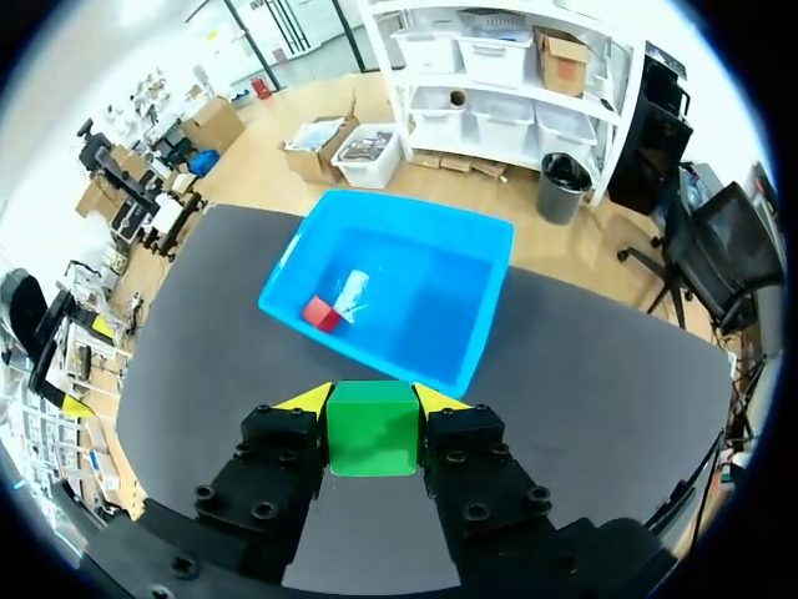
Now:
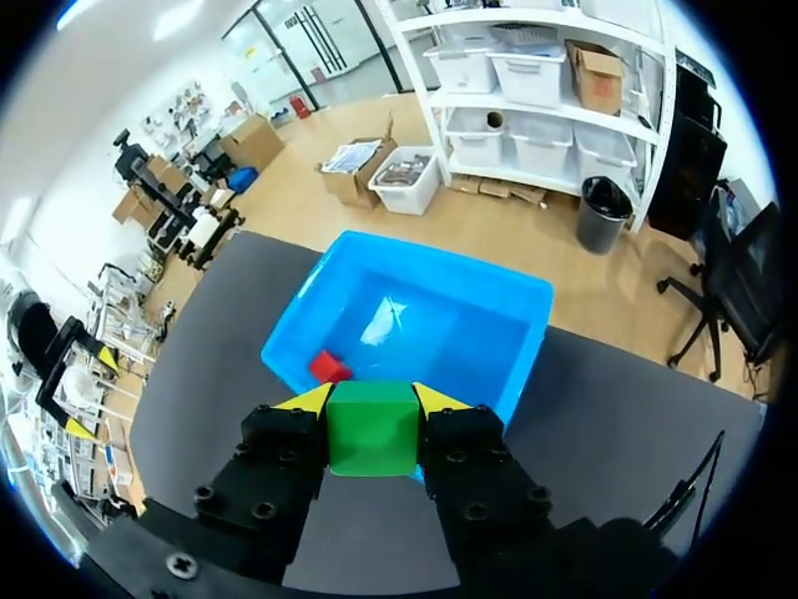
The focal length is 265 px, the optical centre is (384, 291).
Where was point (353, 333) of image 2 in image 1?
[339, 281]
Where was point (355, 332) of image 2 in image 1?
[341, 279]
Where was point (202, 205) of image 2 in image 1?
[164, 191]
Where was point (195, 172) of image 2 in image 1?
[156, 159]
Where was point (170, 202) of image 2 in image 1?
[133, 190]
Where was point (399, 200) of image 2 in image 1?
[362, 175]
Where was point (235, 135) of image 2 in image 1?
[196, 118]
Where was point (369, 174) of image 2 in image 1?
[332, 151]
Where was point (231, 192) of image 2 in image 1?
[192, 176]
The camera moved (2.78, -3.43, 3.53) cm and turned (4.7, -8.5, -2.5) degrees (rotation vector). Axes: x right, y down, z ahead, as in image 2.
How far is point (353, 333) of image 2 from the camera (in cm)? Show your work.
Same point in image 1: (339, 281)
Lens distortion: small
Without the rotation = (339, 281) rotated by (-4.7, 8.5, 2.5) degrees = (379, 302)
Disparity in y = 302 - 333 = -31 px
Pixels from centre = 302 - 291 = 11 px
Depth = (focal length * move down - pixels from centre * move ahead) / disparity = (265 * (-3.43) - 11 * 3.53) / (-31) = (-908.95 - 38.83) / (-31) = -947.78 / (-31) = 30.6 cm
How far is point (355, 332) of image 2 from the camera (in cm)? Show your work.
Same point in image 1: (341, 279)
Lens distortion: small
Without the rotation = (341, 279) rotated by (-4.7, 8.5, 2.5) degrees = (381, 300)
Disparity in y = 300 - 332 = -32 px
Pixels from centre = 300 - 291 = 9 px
Depth = (focal length * move down - pixels from centre * move ahead) / disparity = (265 * (-3.43) - 9 * 3.53) / (-32) = (-908.95 - 31.77) / (-32) = -940.72 / (-32) = 29.4 cm
